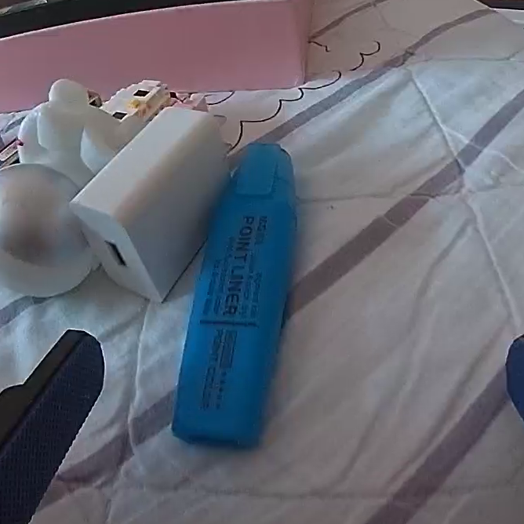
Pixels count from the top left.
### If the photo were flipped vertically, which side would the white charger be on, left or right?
Left.

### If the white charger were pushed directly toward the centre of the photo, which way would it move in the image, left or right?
Right.

